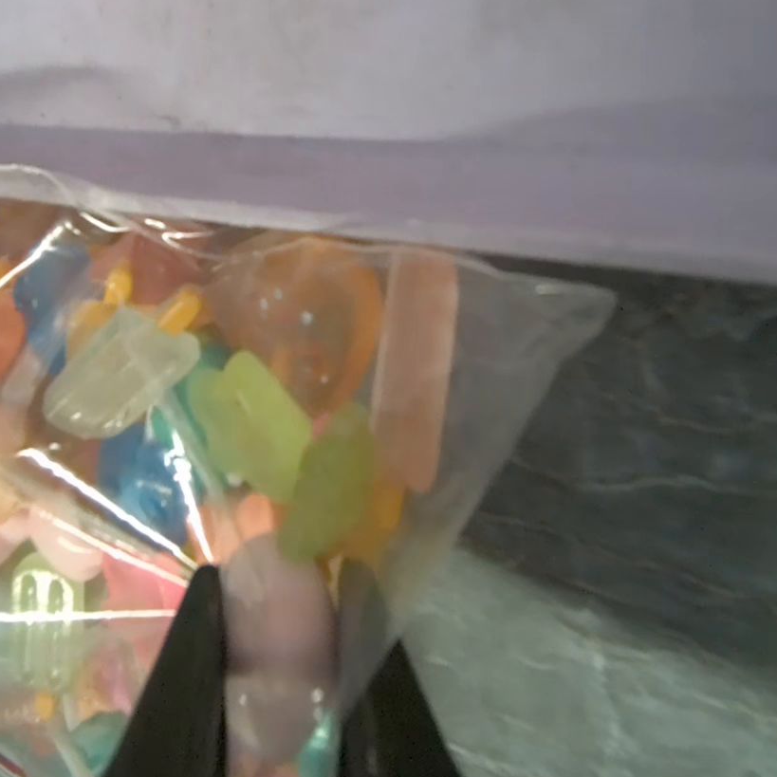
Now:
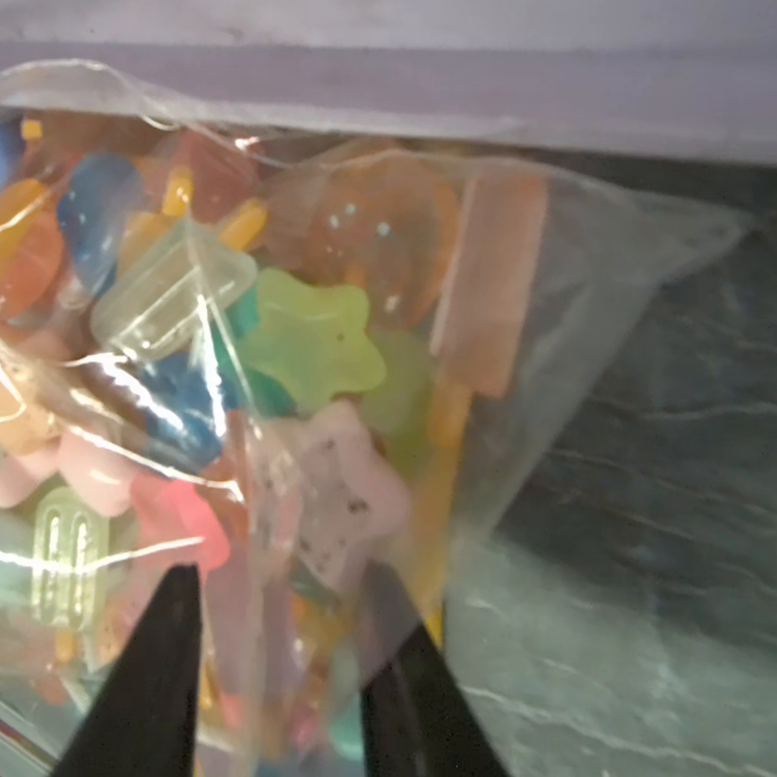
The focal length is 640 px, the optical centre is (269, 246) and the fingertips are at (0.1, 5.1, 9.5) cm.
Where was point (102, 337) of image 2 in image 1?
[54, 421]
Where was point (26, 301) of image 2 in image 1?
out of view
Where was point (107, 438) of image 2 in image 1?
[64, 516]
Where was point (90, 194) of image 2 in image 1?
[42, 279]
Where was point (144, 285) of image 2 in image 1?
[89, 372]
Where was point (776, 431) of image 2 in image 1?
[702, 504]
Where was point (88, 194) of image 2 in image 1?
[41, 279]
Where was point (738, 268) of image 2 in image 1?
[655, 347]
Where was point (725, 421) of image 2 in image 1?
[654, 493]
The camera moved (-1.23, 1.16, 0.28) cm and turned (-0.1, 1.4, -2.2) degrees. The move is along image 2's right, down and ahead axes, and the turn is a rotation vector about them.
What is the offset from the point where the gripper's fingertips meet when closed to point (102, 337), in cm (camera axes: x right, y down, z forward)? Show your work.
Same point in image 1: (54, 421)
Lens distortion: small
Corrected for the turn = (54, 421) rotated by (0.1, -1.4, 2.2) degrees = (30, 413)
Parallax in y = 413 - 337 = 76 px
Pixels from centre = 413 - 246 = 167 px
Depth = (focal length * move down - pixels from centre * move ahead) / parallax = (640 * 1.16 - 167 * 0.28) / 76 = (742.4 - 46.76) / 76 = 695.64 / 76 = 9.2 cm
Right of the camera = (x - centre x) * depth / focal length = (102 - 269) * 9.2 / 640 = -2.4 cm
Down from the camera = (y - centre y) * depth / focal length = (337 - 246) * 9.2 / 640 = 1.3 cm
Offset = (right, down, depth) - fingertips = (-2.4, 1.3, 9.2) - (0.1, 5.1, 9.5) = (-2.5, -3.8, -0.3) cm
Between the fingers? no
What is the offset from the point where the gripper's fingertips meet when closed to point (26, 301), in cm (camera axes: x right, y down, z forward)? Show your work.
Same point in image 1: out of view, so can't triangulate
Depth ≈ 10.1 cm
Right of the camera = (x - centre x) * depth / focal length = (26 - 269) * 10.1 / 640 = -3.8 cm
Down from the camera = (y - centre y) * depth / focal length = (301 - 246) * 10.1 / 640 = 0.9 cm
Offset = (right, down, depth) - fingertips = (-3.8, 0.9, 10.1) - (0.1, 5.1, 9.5) = (-3.9, -4.2, 0.6) cm
Between the fingers? no
